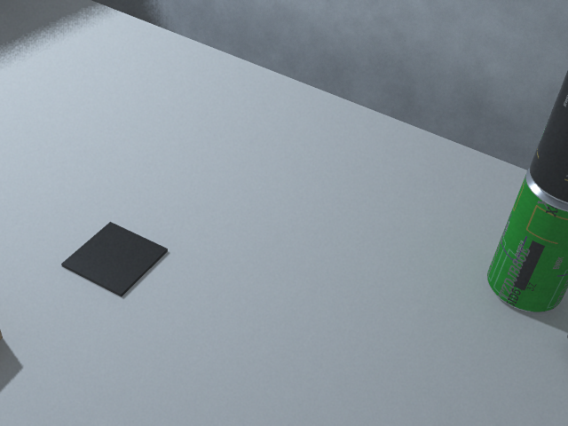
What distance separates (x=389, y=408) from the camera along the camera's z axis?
512mm

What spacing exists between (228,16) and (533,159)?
57.9 cm

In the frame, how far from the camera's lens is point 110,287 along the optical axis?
1.888 ft

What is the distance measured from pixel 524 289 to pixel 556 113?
160mm

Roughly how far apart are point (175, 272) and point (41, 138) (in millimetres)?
253

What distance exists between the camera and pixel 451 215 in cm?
68.8

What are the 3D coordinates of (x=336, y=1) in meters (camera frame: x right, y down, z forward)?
(0.067, -0.270, 0.871)

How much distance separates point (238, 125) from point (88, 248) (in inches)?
9.82

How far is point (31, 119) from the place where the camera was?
0.758 metres

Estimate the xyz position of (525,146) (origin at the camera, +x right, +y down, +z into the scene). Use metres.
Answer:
(0.294, -0.080, 0.835)

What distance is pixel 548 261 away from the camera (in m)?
0.552

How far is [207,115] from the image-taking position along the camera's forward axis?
0.790 metres

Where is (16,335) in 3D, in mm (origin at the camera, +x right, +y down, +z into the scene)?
(-212, 97, 535)

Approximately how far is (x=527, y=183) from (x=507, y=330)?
12.9 centimetres

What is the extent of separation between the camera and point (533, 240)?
1.796 feet

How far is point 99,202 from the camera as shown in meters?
0.661

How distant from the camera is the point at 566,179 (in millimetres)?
501
